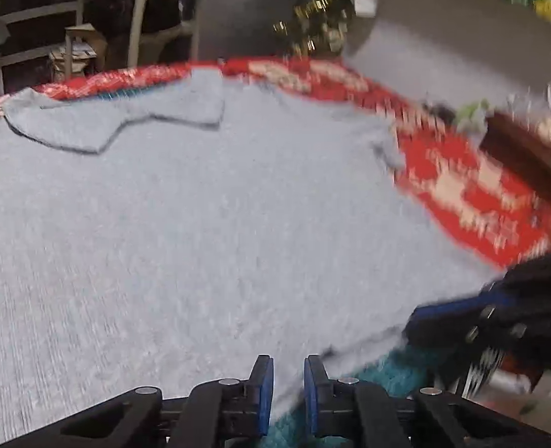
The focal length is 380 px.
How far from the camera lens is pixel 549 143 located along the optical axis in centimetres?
72.8

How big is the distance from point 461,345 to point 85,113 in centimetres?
38.8

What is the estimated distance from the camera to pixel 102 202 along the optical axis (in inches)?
10.26

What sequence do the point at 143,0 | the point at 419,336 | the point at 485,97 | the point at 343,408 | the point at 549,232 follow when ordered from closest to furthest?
the point at 343,408 < the point at 419,336 < the point at 549,232 < the point at 143,0 < the point at 485,97

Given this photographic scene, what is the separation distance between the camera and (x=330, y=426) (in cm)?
9.2

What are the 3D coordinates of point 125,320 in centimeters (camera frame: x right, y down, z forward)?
(-8.3, 5.1, 19.0)

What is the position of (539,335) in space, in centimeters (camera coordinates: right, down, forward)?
(11.4, 4.4, 12.9)

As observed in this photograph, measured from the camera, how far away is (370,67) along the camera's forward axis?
1.54 metres

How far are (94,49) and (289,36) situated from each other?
34.60 inches

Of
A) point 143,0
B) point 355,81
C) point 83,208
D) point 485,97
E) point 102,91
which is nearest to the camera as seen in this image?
point 83,208

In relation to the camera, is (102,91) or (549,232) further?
(102,91)

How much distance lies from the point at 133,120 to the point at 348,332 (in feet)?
0.95

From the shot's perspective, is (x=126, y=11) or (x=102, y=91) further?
(x=126, y=11)

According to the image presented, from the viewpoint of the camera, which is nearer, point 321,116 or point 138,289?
point 138,289

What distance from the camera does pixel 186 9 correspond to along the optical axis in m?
1.10

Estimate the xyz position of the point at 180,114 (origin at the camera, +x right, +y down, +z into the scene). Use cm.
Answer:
(-9.8, -11.4, 37.2)

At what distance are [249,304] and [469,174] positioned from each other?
363mm

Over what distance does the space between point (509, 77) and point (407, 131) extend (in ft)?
2.92

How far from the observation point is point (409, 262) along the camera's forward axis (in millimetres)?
271

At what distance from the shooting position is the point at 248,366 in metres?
0.18

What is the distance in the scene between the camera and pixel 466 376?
19.3 cm

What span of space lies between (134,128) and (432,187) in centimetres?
31.2

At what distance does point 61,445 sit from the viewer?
5.7 centimetres
